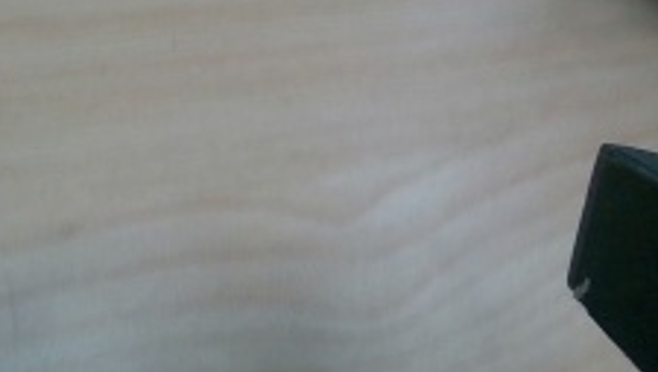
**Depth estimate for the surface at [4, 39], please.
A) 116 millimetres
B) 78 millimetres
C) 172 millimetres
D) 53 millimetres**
C) 172 millimetres

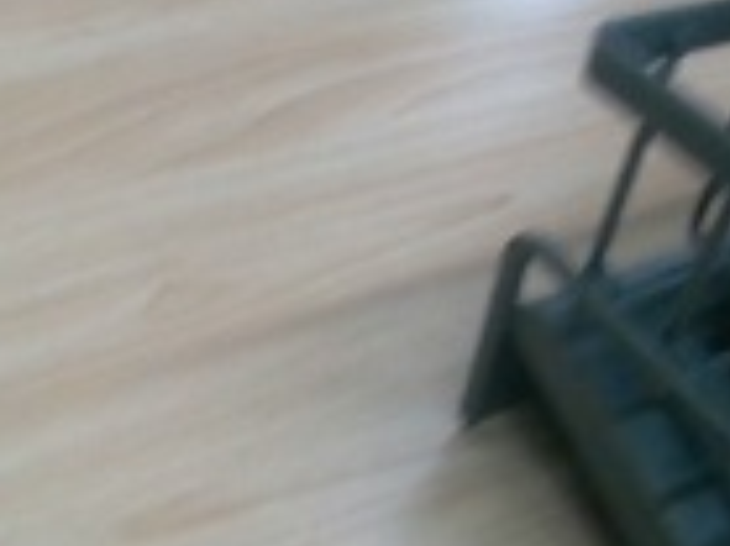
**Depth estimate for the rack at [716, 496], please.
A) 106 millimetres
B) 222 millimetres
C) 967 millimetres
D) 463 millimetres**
B) 222 millimetres

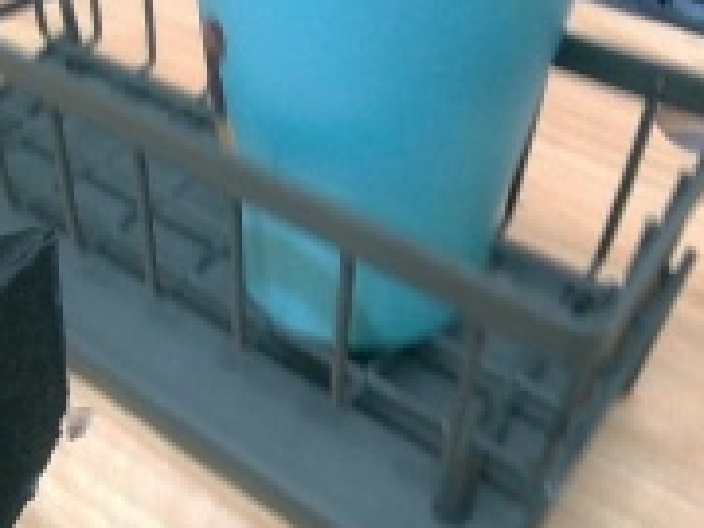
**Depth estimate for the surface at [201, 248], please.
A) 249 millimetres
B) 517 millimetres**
A) 249 millimetres

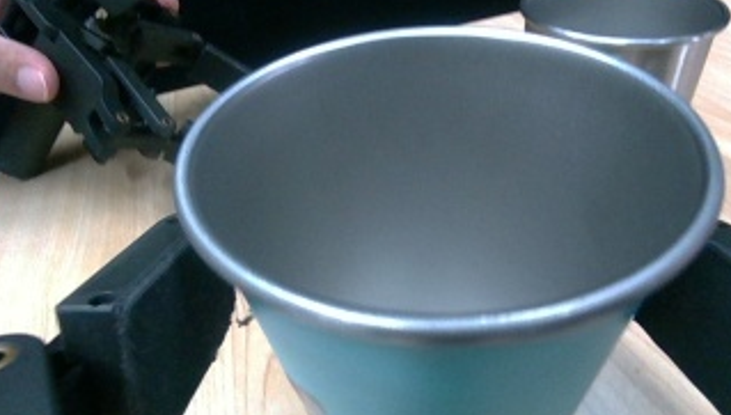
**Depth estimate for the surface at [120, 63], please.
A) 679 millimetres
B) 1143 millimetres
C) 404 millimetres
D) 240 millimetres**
D) 240 millimetres

